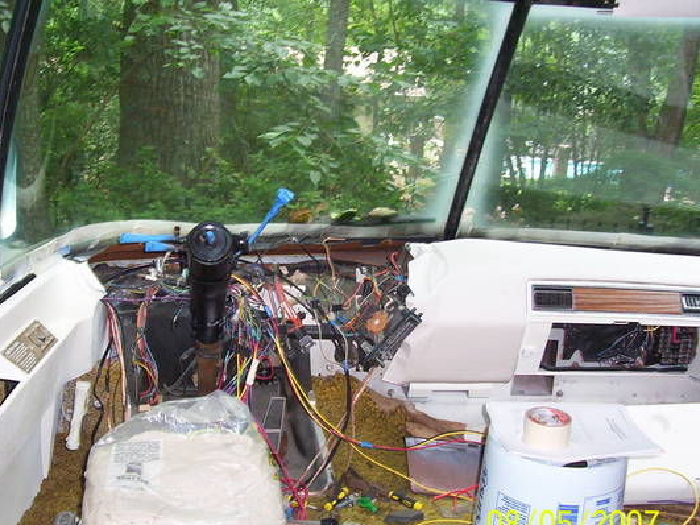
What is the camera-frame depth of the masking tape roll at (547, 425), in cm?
182.0
